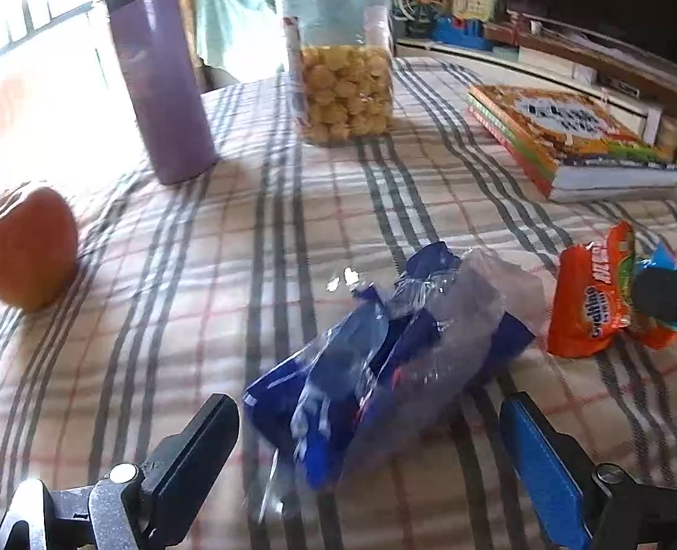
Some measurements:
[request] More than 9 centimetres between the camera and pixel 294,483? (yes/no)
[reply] Yes.
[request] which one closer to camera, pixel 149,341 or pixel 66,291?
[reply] Pixel 149,341.
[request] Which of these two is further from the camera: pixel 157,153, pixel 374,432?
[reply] Pixel 157,153.
